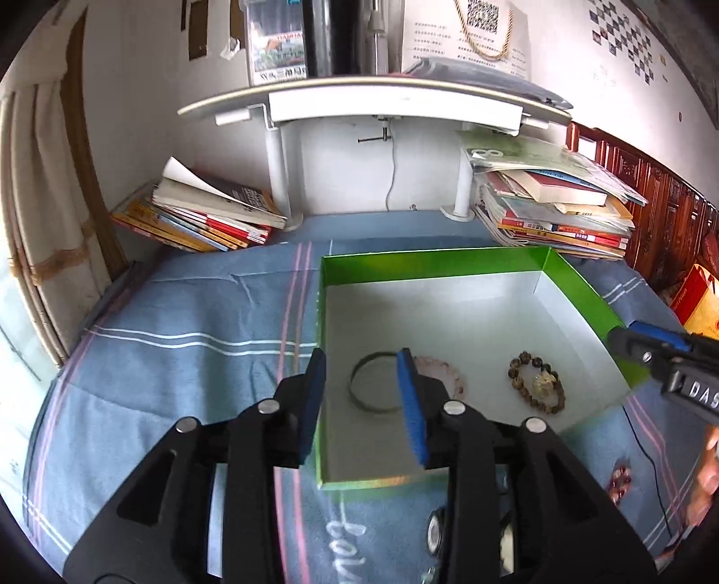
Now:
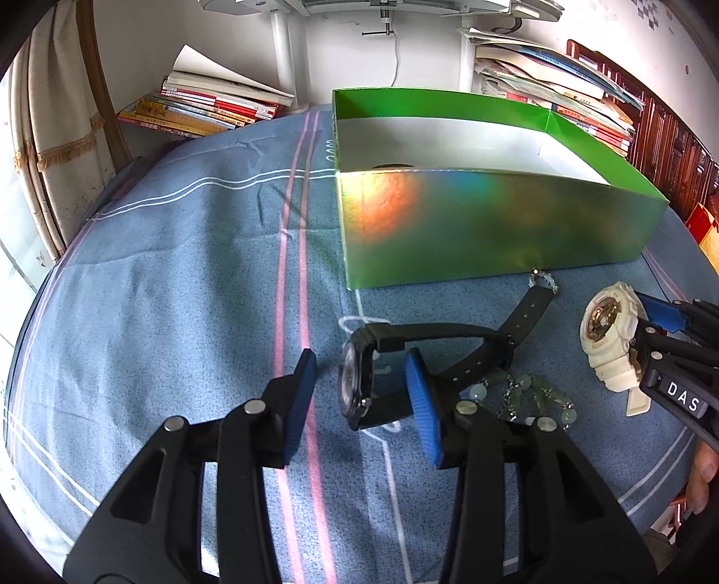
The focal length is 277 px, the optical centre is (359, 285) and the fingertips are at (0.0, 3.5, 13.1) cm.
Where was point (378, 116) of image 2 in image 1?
[368, 282]
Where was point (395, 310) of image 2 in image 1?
[371, 519]
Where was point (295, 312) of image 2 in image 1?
[292, 516]
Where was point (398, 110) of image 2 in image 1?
[390, 275]
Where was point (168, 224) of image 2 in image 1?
[167, 384]
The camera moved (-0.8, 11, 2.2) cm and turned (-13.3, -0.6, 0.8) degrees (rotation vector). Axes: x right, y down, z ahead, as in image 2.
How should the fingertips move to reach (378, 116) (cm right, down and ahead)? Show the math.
In image 1: (368, 282)
Lens distortion: too large to triangulate
Depth by eye ≈ 25.4 cm
Right of the camera ≈ 2.0 cm
Down from the camera ≈ -17.9 cm
From the fingertips = (right, down, depth) - fingertips = (2.0, -17.9, 25.4) - (0.0, 3.5, 13.1) = (2.0, -21.4, 12.3) cm
Between the fingers? no
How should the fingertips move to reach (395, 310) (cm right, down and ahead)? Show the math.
In image 1: (371, 519)
Lens distortion: too large to triangulate
Depth by eye ≈ 14.9 cm
Right of the camera = (x - centre x) × depth / focal length = (395 - 359) × 14.9 / 277 = 1.9 cm
Down from the camera = (y - centre y) × depth / focal length = (310 - 285) × 14.9 / 277 = 1.3 cm
From the fingertips = (right, down, depth) - fingertips = (1.9, 1.3, 14.9) - (0.0, 3.5, 13.1) = (1.9, -2.2, 1.8) cm
Between the fingers? no
